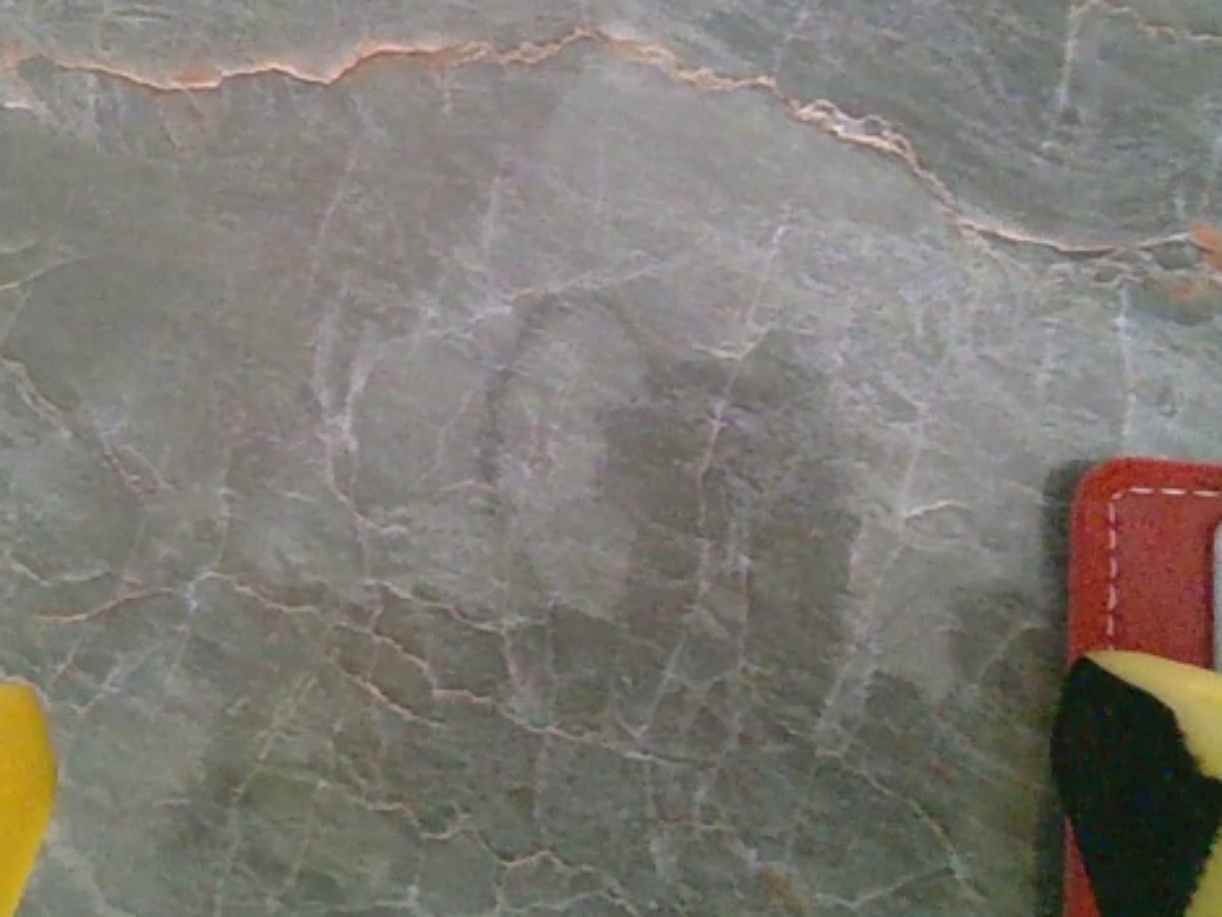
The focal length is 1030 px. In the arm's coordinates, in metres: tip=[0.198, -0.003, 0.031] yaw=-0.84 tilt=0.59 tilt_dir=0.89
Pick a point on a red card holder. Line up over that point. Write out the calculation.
Red card holder: at (1142, 513)
Spot straight below the gripper: (575, 660)
Gap right in the picture ≈ 0.059 m
Gap up in the picture ≈ 0.017 m
Picture right, in the arm's axes = (cos(yaw), sin(yaw)) = (cos(-0.84), sin(-0.84)) = (0.667, -0.745)
Picture up, in the arm's axes = (-sin(yaw), cos(yaw)) = (0.745, 0.667)
Move = gap right × picture right + gap up × picture up = 0.059 × (0.667, -0.745) + 0.017 × (0.745, 0.667) = (0.052, -0.033) m
Target = tip + move = (0.198, -0.003) + (0.052, -0.033) = (0.250, -0.036) m
Distance to move = √(0.052² + (-0.033)²) = 0.062 m
Lined up before moving (within 0.02 m)? 0.062 ≥ 0.02, so no
